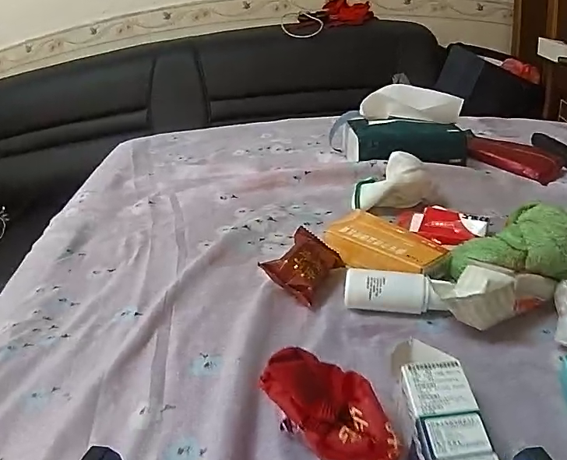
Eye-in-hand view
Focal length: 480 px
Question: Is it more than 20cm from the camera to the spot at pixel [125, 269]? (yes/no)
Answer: yes

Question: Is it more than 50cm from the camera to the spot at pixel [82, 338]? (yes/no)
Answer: no

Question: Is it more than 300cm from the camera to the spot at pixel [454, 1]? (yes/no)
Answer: no

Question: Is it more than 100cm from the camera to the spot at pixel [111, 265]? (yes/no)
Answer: no

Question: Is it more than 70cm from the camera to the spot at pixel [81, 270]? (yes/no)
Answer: no

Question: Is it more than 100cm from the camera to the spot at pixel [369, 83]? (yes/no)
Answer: yes

